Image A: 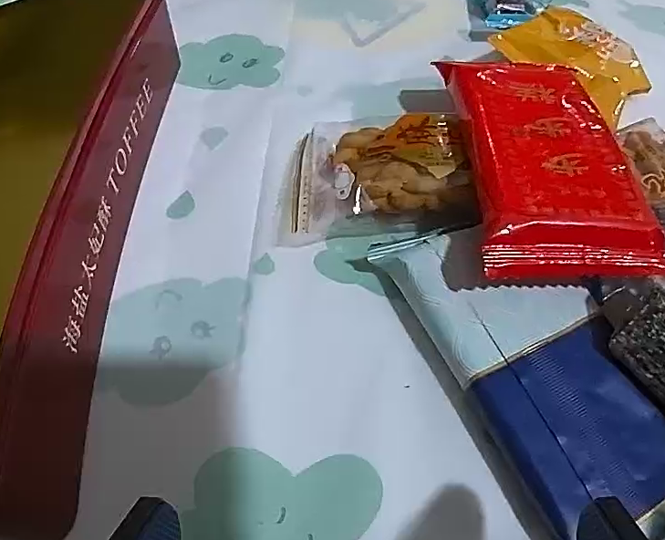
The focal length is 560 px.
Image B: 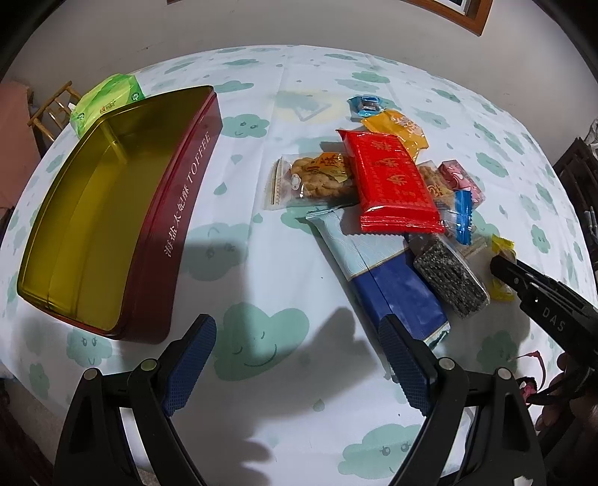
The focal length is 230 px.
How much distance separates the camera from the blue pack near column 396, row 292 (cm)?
about 13.5 cm
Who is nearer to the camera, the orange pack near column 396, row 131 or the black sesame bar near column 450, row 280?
the black sesame bar
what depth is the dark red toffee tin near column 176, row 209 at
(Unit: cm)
about 14.2 cm
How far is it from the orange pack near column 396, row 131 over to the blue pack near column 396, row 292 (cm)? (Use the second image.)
about 15.9 cm
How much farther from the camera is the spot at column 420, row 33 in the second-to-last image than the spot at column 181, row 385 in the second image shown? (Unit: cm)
20.5 cm
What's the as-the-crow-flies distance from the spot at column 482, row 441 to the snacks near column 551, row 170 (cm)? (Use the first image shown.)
about 8.7 cm
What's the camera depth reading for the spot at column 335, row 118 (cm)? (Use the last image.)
about 22.9 cm
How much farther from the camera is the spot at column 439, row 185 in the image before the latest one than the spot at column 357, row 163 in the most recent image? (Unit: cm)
3.4 cm
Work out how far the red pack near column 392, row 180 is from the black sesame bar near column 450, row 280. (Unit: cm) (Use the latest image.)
about 7.9 cm
